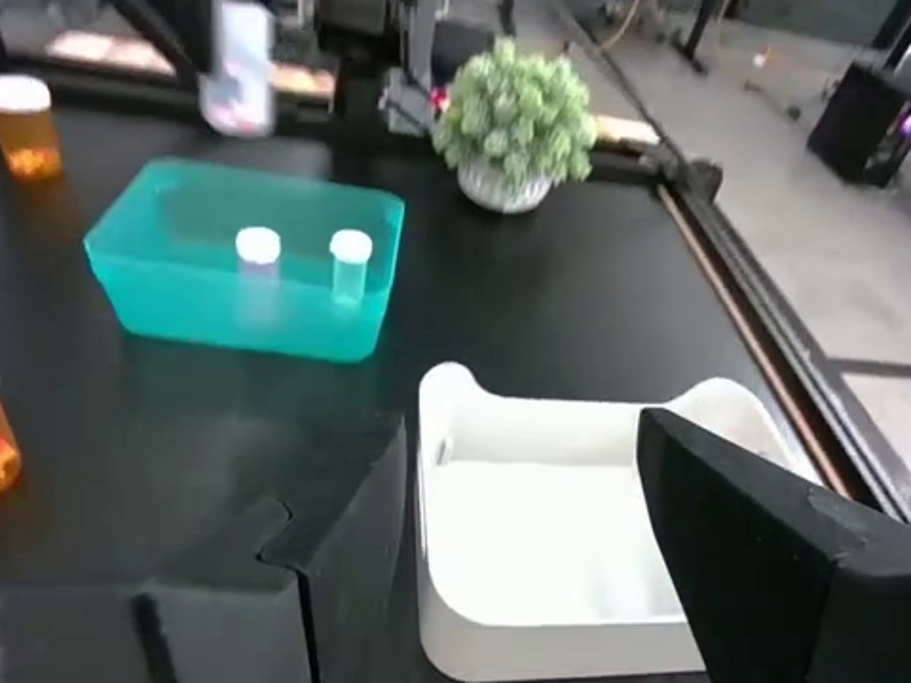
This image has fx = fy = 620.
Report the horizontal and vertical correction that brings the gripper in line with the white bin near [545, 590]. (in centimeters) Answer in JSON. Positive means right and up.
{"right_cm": 2.4, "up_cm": -17.4}
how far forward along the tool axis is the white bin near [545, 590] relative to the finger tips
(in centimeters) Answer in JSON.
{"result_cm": 15.2}
